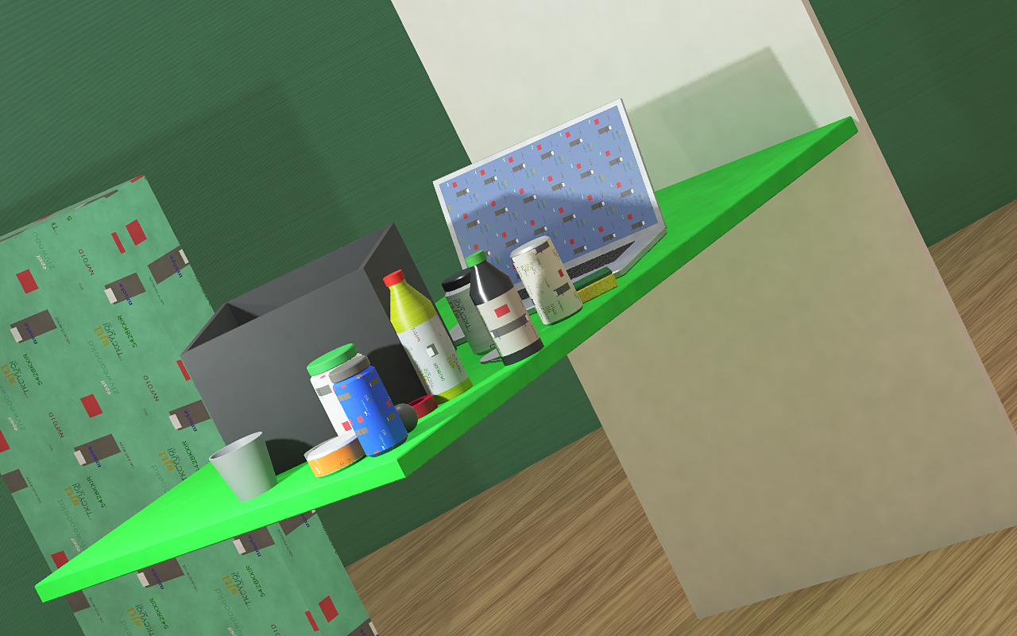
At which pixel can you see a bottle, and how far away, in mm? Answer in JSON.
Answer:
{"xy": [502, 311], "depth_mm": 5521}

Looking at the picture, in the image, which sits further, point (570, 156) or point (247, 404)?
point (570, 156)

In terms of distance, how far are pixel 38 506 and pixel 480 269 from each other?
196.1cm

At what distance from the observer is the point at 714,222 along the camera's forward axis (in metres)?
5.961

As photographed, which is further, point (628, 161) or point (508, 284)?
point (628, 161)

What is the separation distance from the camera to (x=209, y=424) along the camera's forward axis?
6.944 metres

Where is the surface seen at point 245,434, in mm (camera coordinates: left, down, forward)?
(383, 169, 5586)

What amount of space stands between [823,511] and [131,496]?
1.322 metres

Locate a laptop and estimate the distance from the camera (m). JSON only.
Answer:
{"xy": [558, 199], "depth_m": 6.133}

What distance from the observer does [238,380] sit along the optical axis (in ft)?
18.280

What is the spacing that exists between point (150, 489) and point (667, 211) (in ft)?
4.291

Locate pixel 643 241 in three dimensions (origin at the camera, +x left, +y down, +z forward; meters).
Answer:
(-0.212, -0.120, 6.003)

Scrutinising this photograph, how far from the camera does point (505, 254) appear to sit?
6.174m

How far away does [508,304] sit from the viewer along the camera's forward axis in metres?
5.523

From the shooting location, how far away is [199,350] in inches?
219.22

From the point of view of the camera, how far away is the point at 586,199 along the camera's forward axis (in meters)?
6.111

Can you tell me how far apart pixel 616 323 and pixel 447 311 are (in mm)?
454

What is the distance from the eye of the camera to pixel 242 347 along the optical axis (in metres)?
5.562

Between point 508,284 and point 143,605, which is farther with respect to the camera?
point 143,605
